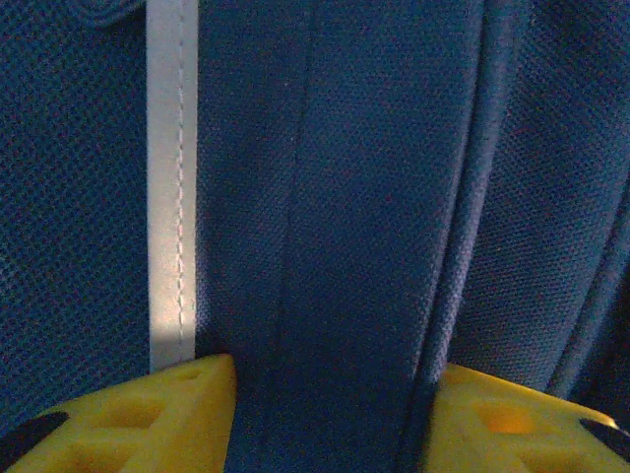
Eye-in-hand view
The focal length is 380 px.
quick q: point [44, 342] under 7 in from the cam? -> yes
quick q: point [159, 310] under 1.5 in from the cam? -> no
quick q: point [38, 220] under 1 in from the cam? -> no
